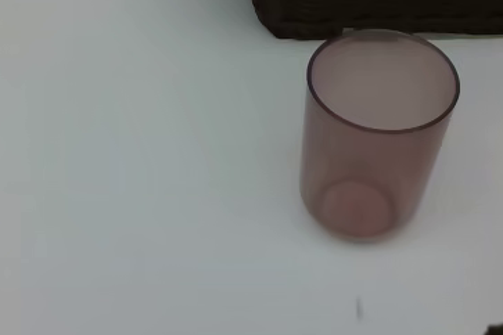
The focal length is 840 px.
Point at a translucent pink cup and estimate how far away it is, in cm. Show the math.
Pixel: (384, 87)
Edges: (373, 238), (387, 31)
Size in pixels = √((387 - 373)² + (238 - 31)²) = 207 px
Actual size ≈ 10.5 cm
Depth = focal length × actual size / size in pixels = 840 × 10.5 / 207 = 42.6 cm
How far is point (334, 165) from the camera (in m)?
0.394
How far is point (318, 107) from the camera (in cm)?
37.8
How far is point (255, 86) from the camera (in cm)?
51.2
